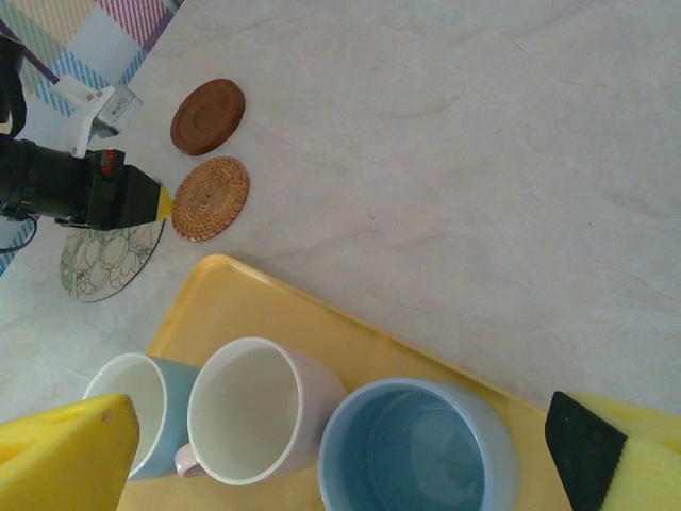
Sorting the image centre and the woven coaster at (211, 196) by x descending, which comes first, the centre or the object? the centre
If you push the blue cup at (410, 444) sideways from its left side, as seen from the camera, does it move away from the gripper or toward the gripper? away from the gripper
